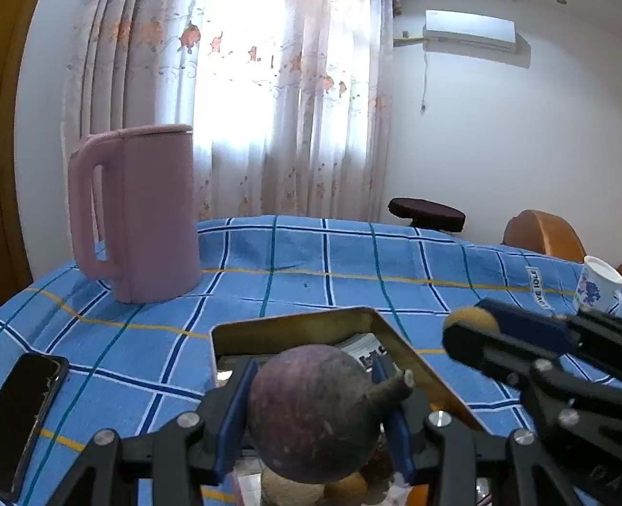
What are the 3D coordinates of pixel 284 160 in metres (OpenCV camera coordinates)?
(-0.131, -0.457, 1.403)

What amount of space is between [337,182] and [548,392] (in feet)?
6.488

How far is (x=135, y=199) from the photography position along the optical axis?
0.945ft

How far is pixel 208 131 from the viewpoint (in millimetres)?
1039

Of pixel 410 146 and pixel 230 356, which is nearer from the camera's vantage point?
pixel 230 356

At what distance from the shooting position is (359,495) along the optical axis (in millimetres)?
120

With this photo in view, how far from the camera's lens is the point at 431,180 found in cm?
242.4

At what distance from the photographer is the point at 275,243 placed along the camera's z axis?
444 mm

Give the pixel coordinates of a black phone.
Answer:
[19,427]

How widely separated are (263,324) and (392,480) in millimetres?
156

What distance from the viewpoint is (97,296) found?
0.315 metres

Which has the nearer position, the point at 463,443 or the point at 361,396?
the point at 463,443

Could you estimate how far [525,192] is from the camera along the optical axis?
6.517 feet

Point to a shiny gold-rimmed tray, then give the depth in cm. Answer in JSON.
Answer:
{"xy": [304, 325], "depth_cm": 25.0}

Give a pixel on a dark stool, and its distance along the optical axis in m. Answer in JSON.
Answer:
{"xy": [426, 212], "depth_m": 2.004}

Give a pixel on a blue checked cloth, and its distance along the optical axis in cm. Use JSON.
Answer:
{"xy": [323, 267], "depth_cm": 42.5}

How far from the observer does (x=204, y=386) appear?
0.209m

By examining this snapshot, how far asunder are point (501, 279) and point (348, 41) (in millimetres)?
1908

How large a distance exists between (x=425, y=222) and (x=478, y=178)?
0.750 meters

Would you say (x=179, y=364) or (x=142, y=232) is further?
(x=142, y=232)

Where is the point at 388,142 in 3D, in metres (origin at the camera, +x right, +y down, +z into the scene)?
(0.680, -0.996, 2.432)

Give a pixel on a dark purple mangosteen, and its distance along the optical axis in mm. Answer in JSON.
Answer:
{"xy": [316, 412], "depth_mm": 75}

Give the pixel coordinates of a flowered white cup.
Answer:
(595, 284)
